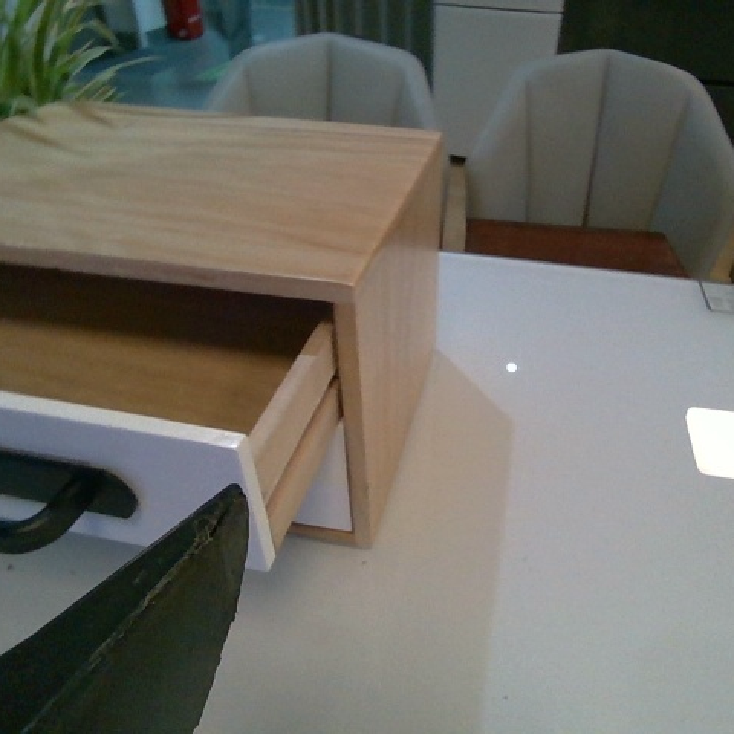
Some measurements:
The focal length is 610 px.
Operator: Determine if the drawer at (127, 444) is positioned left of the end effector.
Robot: Yes.
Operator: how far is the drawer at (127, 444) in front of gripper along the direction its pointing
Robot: 11.3 cm ahead.
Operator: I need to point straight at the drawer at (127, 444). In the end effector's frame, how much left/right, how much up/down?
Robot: Go 13.2 cm to the left and 7.1 cm down.
